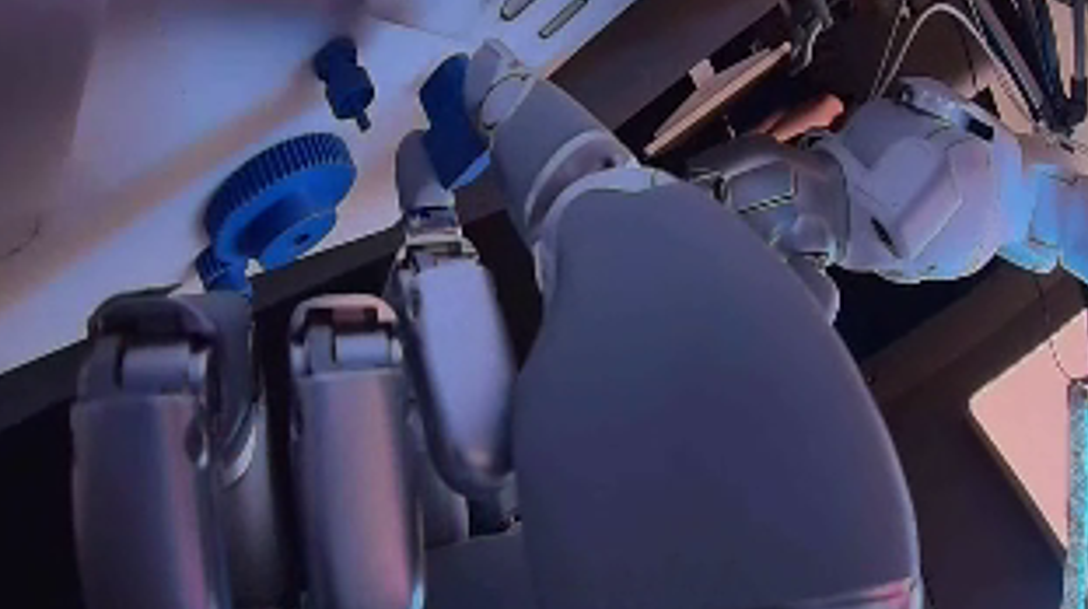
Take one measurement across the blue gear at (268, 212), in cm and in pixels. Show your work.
Physical size ~ 5.9 cm
Opposite edges: (217, 256), (346, 148)
Size in the image = sqrt((346 - 217)**2 + (256 - 148)**2) = 168 px
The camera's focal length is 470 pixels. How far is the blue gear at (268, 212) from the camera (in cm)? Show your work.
Distance = focal length * physical size / size in the image = 470 * 5.9 / 168 = 16.5 cm
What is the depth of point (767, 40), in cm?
141.9
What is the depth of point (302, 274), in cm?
31.4
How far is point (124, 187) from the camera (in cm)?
10.0
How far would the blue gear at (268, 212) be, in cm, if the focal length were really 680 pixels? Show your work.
Distance = focal length * physical size / size in the image = 680 * 5.9 / 168 = 23.9 cm
